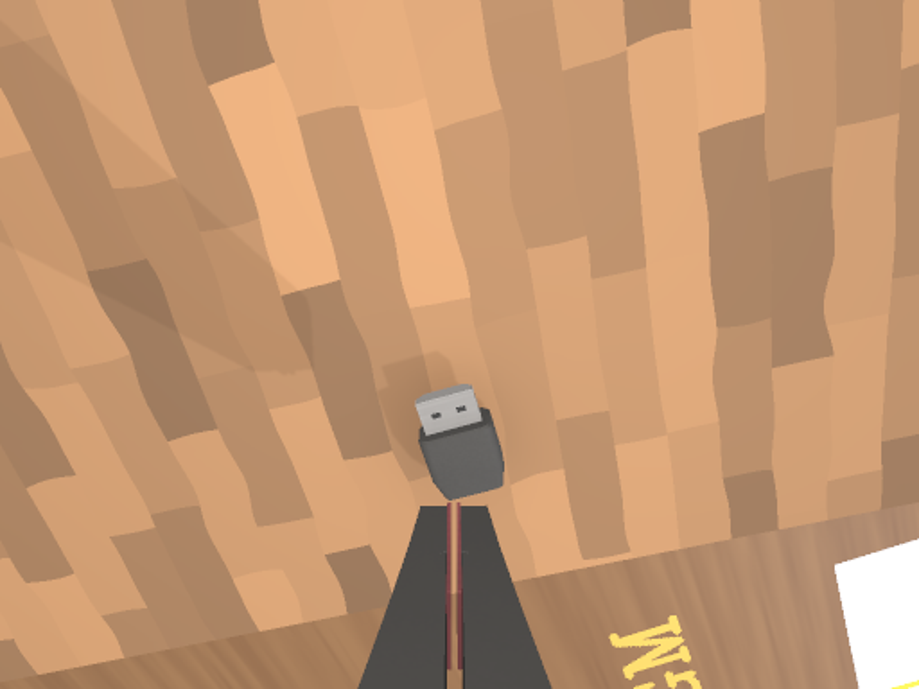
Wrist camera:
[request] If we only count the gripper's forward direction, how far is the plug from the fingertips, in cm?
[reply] 2.2 cm.
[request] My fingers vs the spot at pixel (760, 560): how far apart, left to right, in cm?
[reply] 8.8 cm to the right.
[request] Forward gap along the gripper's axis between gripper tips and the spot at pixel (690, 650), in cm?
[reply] 3.7 cm.
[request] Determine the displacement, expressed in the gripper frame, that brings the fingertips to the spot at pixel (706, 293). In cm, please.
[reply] 6.0 cm to the right, then 4.3 cm up, then 3.3 cm forward.
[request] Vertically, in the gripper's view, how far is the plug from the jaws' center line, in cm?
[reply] 1.0 cm up.
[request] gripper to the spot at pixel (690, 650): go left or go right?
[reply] Right.
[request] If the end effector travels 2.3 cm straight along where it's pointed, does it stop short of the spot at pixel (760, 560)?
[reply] Yes.
